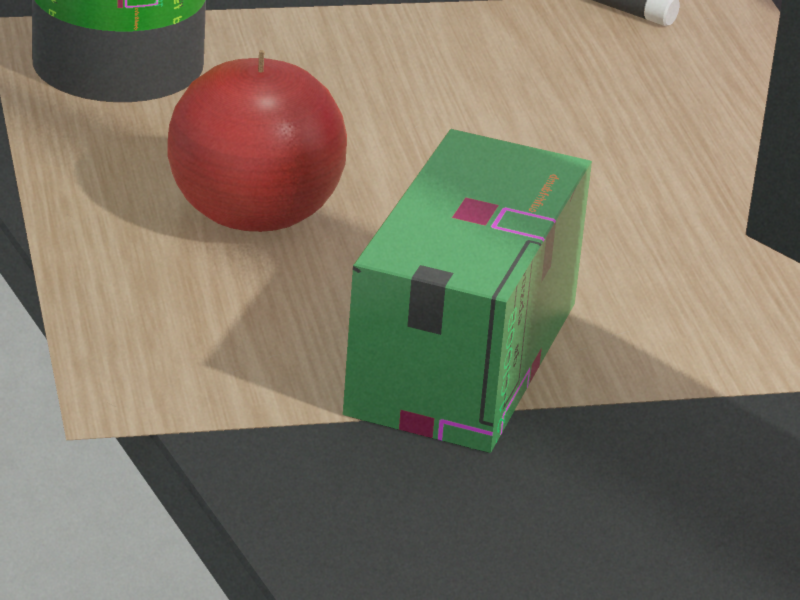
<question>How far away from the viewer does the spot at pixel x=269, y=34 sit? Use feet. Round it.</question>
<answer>5 feet.</answer>
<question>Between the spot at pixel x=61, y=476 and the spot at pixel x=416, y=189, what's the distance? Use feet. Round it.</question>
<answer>4 feet.</answer>
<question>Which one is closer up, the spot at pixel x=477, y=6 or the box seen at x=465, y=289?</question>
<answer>The box seen at x=465, y=289.</answer>
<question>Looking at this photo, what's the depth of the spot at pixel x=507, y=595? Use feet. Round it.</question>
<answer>4 feet.</answer>
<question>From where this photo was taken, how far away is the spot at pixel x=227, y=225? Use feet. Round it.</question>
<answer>4 feet.</answer>
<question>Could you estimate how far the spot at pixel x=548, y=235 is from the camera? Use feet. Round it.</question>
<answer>4 feet.</answer>
